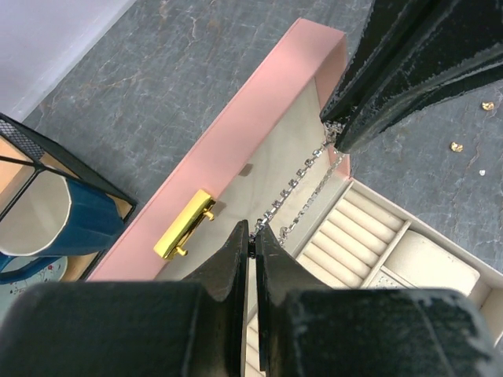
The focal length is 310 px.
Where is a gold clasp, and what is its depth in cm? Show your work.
Position in the image: (185, 224)
Edge pixels: (163, 259), (211, 197)
Span in the image = √((211 - 163)² + (259 - 197)²) = 78 px
Real span ≈ 3.2 cm
Distance from the camera = focal length · real span / span in the image = 310 · 3.2 / 78 = 12.7 cm
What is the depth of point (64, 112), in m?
0.45
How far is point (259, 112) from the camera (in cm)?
14.1
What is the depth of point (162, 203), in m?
0.14
